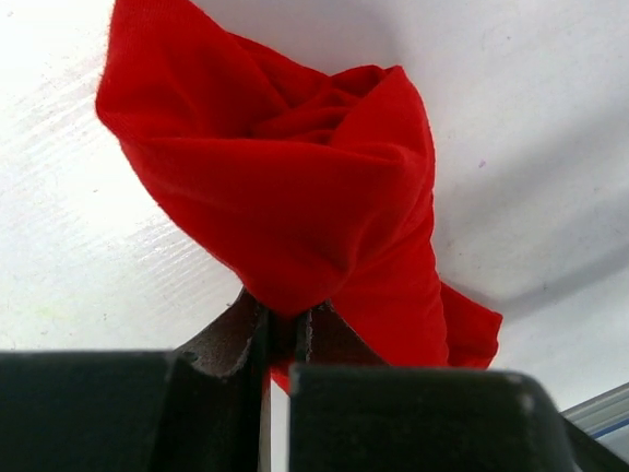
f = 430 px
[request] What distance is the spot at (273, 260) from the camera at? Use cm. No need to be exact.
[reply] ~10 cm.
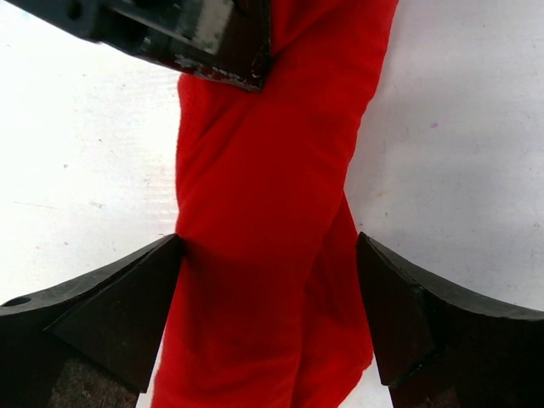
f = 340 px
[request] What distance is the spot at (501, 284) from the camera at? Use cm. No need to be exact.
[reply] ~16 cm.
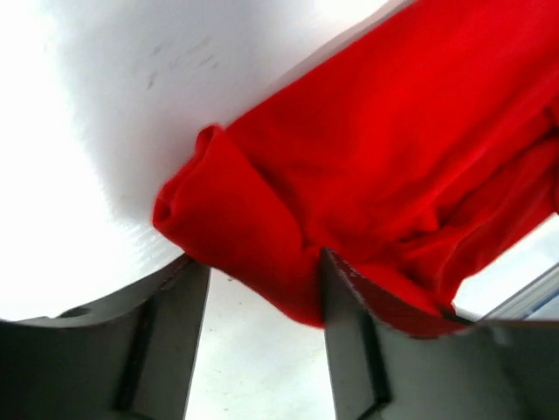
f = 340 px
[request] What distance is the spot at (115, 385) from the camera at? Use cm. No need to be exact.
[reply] ~7 cm.
